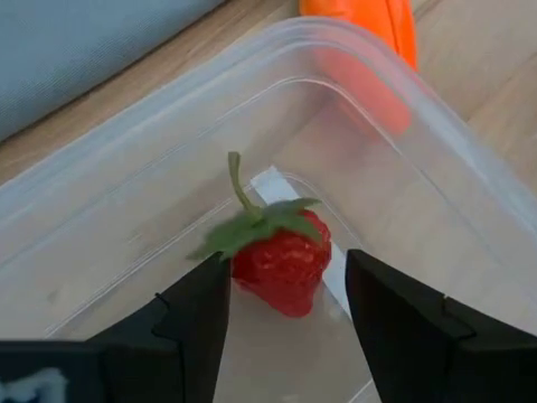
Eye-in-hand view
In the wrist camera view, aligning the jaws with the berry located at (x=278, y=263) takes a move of 0.4 cm left and 0.3 cm up.
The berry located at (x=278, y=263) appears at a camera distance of 10.3 cm.
